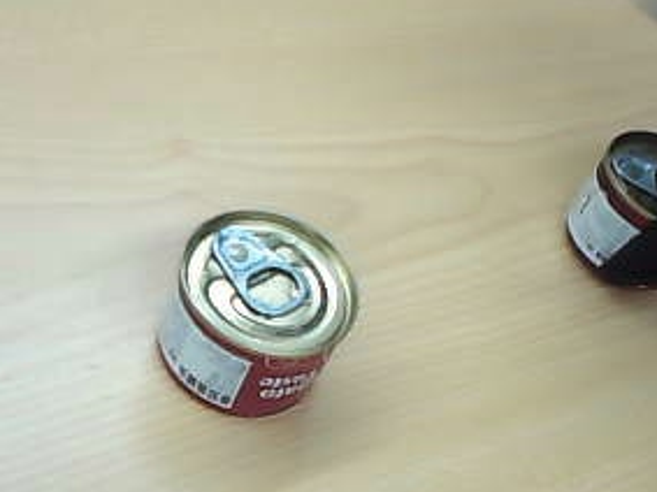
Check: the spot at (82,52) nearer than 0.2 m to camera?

nope

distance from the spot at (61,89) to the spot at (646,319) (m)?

~0.247 m

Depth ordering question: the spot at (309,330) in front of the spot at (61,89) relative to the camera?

yep

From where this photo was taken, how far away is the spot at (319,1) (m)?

~0.496 m

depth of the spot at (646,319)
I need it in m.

~0.429 m

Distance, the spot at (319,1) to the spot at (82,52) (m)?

~0.125 m

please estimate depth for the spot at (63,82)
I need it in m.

~0.404 m

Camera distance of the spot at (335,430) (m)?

~0.339 m

